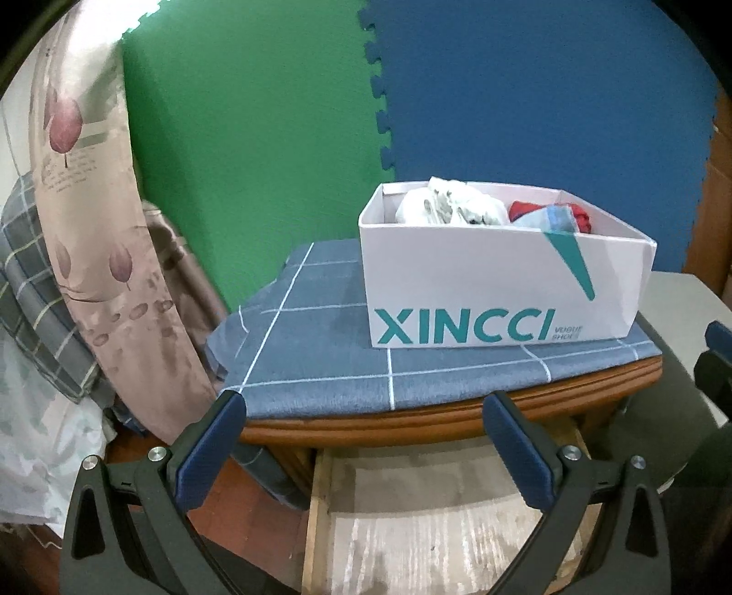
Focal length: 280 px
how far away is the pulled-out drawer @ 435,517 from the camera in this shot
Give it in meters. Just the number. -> 0.287
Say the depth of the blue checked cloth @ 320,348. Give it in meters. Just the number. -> 0.259
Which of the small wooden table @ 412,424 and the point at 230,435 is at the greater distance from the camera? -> small wooden table @ 412,424
